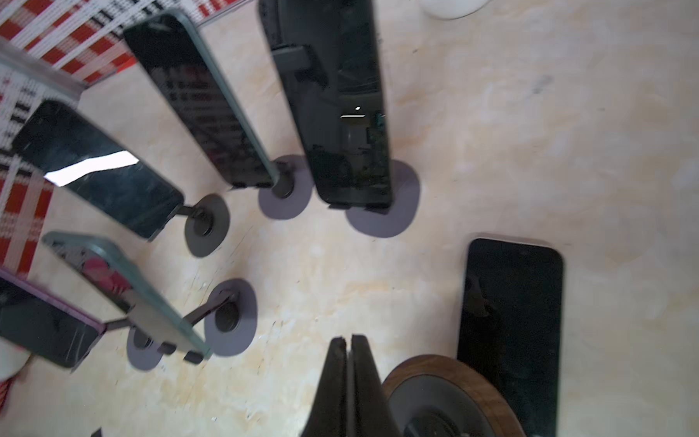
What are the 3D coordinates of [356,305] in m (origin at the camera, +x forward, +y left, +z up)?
(0.266, -0.007, -0.082)

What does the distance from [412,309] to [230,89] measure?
0.236 metres

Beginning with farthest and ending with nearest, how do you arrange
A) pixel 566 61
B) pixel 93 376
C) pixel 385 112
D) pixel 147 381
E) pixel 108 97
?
pixel 108 97
pixel 93 376
pixel 147 381
pixel 566 61
pixel 385 112

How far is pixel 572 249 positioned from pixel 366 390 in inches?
9.03

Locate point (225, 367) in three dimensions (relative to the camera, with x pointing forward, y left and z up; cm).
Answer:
(30.8, 14.5, -16.2)

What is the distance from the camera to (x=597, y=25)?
0.238 m

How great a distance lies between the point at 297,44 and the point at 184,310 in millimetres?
346

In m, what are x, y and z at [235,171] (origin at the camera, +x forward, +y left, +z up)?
(0.267, 0.117, 0.045)

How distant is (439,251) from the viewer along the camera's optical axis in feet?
0.815

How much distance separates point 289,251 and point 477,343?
0.207 meters

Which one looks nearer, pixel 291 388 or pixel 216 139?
pixel 216 139

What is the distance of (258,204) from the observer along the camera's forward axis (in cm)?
34.4

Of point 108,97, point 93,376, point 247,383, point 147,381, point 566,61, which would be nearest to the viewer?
point 566,61

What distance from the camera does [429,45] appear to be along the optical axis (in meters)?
0.300

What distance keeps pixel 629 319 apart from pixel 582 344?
35mm

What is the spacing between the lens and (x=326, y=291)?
11.11 inches

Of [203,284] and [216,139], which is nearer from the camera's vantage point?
[216,139]

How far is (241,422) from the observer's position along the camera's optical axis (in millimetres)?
285

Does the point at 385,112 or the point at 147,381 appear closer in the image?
the point at 385,112

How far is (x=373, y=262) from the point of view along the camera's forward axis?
10.60 inches

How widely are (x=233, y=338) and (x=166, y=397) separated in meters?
0.121

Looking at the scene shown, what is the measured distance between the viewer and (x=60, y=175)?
269 millimetres

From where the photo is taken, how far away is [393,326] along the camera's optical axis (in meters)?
0.249
